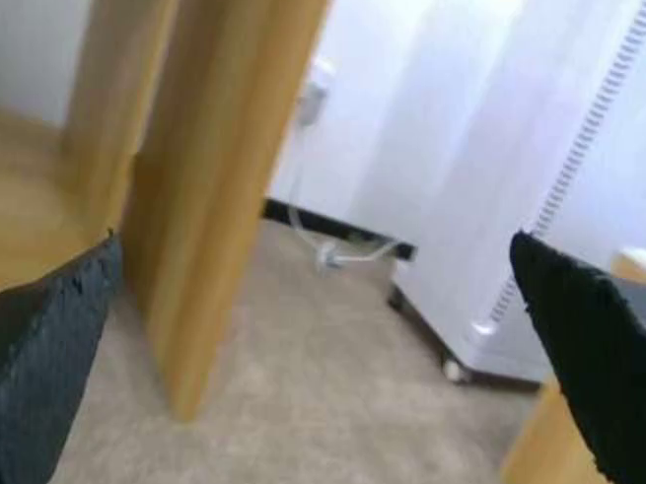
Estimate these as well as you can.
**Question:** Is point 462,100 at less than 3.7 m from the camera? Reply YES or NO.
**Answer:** YES

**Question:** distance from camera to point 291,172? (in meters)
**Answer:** 1.46

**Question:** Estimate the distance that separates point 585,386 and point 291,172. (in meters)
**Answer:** 1.38

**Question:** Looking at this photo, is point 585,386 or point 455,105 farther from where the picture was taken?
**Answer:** point 455,105

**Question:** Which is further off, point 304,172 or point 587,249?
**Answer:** point 304,172

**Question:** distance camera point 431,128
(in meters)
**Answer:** 1.66

